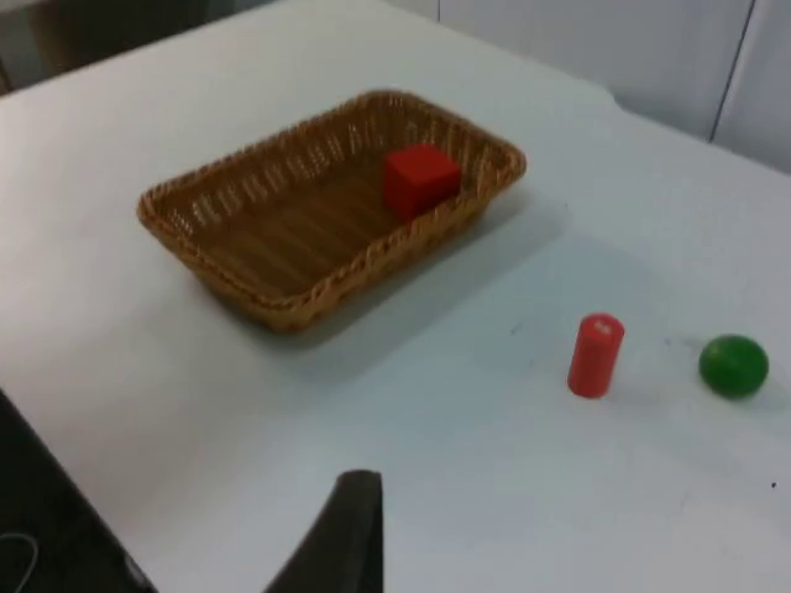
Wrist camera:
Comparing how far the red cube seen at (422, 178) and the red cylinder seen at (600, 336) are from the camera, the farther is the red cube.
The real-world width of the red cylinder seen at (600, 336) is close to 2.6 cm.
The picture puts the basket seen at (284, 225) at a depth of 66.3 cm.
